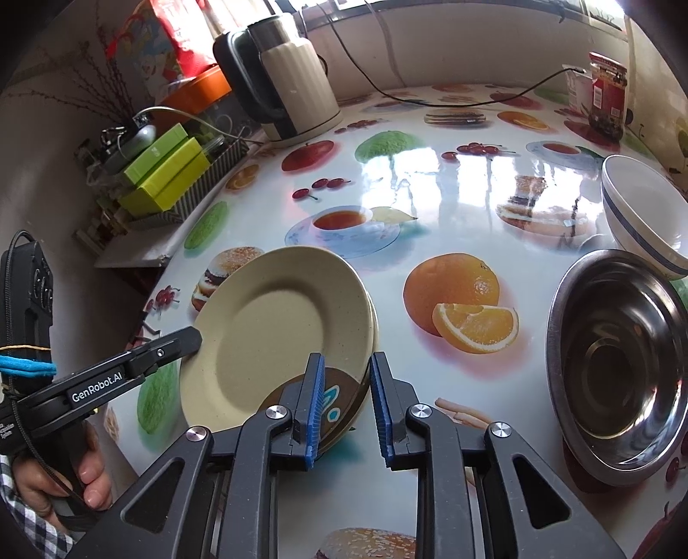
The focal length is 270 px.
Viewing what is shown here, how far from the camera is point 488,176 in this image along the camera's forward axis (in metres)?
0.21

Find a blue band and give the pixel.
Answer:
(622, 221)

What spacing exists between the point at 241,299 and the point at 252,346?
0.137 feet

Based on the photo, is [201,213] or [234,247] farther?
[201,213]

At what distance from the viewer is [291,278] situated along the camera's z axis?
17.7cm

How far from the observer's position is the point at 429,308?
16.4cm

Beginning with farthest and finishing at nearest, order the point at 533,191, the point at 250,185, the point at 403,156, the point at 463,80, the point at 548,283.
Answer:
1. the point at 463,80
2. the point at 250,185
3. the point at 403,156
4. the point at 533,191
5. the point at 548,283

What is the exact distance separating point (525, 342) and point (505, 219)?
104mm

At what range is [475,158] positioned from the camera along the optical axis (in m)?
0.23

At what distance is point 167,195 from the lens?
390mm

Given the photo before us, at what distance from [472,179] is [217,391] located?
281 millimetres

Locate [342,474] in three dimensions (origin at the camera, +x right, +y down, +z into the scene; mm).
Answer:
(-1, 104, 125)

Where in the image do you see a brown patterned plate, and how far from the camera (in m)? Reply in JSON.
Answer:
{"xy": [339, 394], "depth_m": 0.116}

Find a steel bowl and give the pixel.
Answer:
(619, 366)

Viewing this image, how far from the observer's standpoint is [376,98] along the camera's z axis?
439 millimetres

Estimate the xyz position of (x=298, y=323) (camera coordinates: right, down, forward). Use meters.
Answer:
(-0.028, 0.019, 0.163)

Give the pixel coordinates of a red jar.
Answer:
[608,94]

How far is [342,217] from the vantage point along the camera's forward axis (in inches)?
9.49

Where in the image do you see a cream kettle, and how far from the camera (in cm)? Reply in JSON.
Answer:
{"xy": [292, 86], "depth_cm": 31.3}

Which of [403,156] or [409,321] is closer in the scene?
[409,321]

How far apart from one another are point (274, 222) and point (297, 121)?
0.22 meters

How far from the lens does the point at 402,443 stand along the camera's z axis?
0.225 ft
